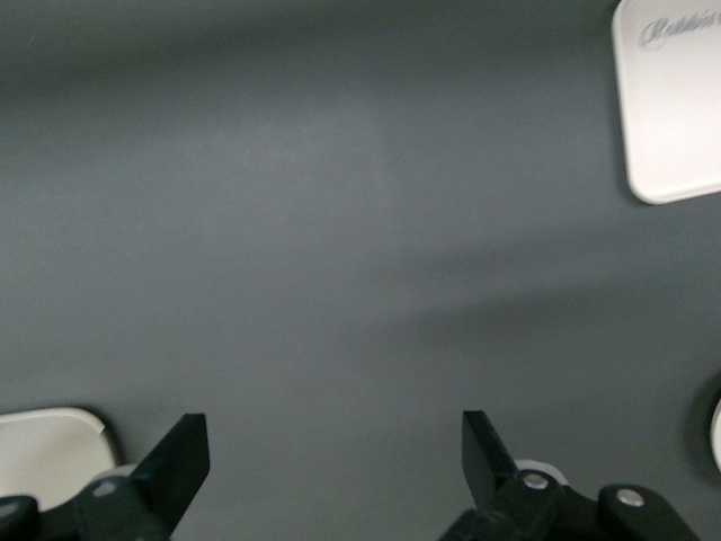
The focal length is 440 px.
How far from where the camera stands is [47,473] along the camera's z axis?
51.2 cm

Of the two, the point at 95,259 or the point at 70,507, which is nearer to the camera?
the point at 70,507

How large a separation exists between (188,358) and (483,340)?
0.36 metres

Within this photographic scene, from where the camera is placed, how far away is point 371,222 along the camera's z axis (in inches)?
19.34

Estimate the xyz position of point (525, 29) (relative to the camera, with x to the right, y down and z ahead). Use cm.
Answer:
(16.7, -25.4, 44.7)

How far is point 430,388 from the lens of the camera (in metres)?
0.53

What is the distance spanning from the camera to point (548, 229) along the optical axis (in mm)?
487

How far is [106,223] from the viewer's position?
50.1 centimetres

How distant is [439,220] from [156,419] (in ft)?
1.41

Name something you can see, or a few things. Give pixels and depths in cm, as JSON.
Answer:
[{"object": "tray", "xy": [670, 102], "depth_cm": 45.5}, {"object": "white toaster", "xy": [51, 450], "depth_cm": 49.9}]

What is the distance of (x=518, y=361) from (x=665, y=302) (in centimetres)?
17.9

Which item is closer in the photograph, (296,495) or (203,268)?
(203,268)

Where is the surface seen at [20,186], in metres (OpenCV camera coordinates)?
(-0.393, -0.102, 0.495)

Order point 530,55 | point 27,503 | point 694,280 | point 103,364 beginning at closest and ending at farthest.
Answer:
point 27,503
point 530,55
point 694,280
point 103,364

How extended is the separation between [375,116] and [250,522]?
535mm

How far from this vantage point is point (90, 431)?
526 millimetres

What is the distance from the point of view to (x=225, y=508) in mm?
572

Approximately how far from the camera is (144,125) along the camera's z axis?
0.48 m
